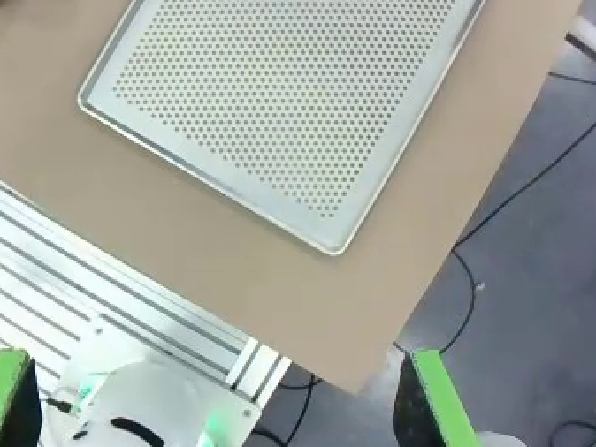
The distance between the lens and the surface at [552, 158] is 1523 mm.
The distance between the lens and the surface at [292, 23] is 619 mm.
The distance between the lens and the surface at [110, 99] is 617 mm.
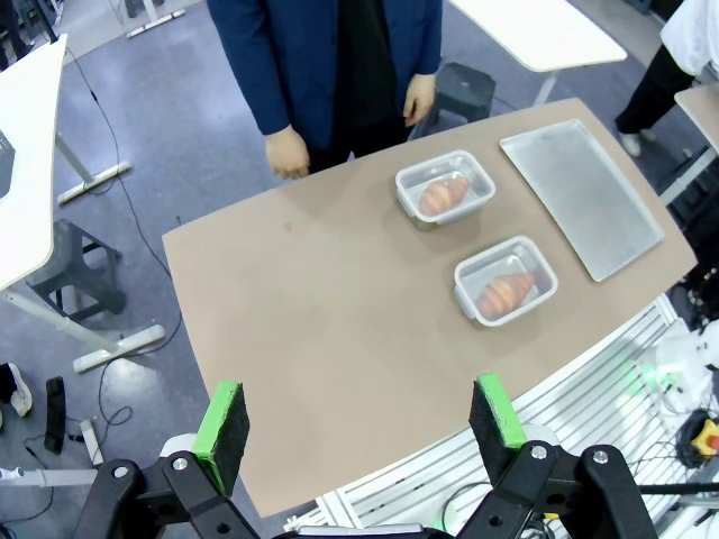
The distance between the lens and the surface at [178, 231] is 804 mm.
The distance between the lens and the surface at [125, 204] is 1869 mm.
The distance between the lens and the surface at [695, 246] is 1789 mm.
